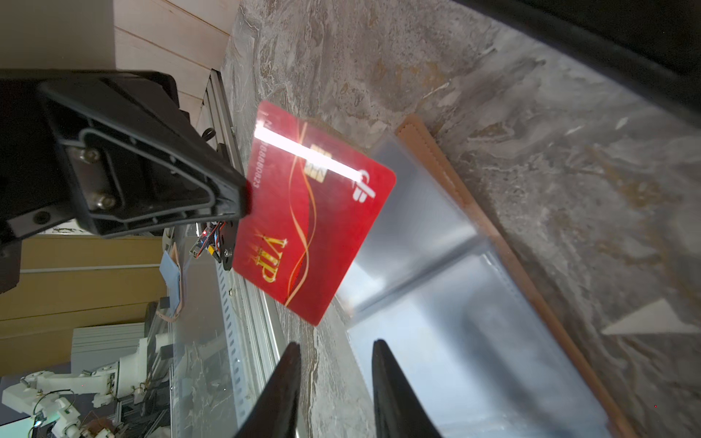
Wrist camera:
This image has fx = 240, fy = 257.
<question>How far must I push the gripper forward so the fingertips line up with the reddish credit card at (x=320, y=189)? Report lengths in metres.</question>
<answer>0.023</answer>
